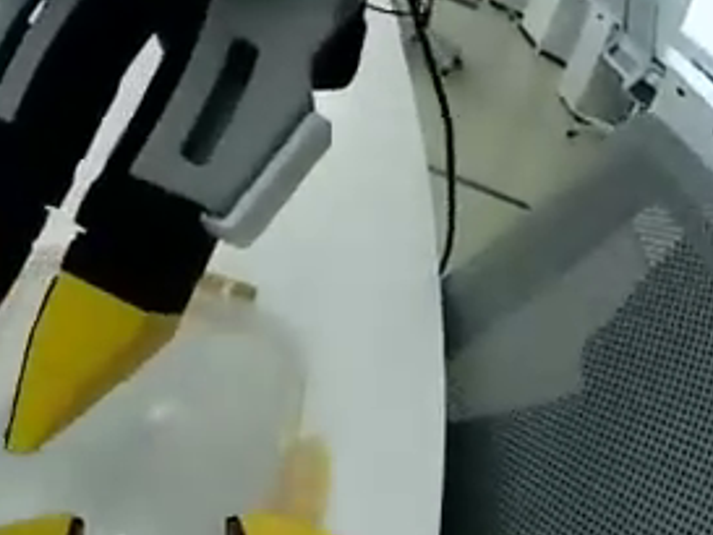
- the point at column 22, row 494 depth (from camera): 168 mm.
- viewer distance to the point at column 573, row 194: 299 mm.
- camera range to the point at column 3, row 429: 182 mm.
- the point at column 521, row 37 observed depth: 4465 mm.
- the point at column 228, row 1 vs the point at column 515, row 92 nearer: The point at column 228, row 1.
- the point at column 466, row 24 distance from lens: 4060 mm.
